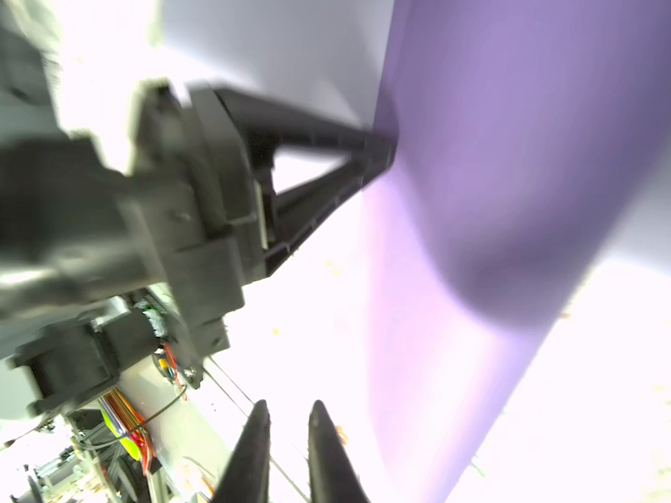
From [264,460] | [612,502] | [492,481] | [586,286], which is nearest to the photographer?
[264,460]

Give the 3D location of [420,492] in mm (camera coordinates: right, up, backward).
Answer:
(52, -142, -205)

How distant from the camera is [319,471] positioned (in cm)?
6.8

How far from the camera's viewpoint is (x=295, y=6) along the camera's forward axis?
0.154m

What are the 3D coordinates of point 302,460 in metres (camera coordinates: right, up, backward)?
(-0.033, -0.183, -0.288)

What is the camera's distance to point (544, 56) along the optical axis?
0.113 metres

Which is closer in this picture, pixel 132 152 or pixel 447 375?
pixel 132 152

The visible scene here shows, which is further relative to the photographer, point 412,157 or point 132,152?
point 412,157

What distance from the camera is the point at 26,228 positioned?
67mm

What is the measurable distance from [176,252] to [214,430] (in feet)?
1.330

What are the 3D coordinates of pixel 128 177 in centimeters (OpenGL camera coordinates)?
(-5.5, 1.8, -7.3)

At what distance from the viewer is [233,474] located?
64 millimetres

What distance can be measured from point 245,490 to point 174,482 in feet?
2.508

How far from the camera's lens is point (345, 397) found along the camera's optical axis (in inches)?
8.93

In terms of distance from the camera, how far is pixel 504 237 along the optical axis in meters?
0.138

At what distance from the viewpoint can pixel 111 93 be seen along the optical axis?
3.00 inches

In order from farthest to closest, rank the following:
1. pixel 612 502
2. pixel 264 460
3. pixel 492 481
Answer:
pixel 492 481, pixel 612 502, pixel 264 460

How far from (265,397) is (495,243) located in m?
0.247

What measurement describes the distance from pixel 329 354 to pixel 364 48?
0.178 m

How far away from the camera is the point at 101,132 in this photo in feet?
0.255

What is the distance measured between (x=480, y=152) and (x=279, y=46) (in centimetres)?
12.0

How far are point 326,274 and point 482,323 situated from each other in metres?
0.091
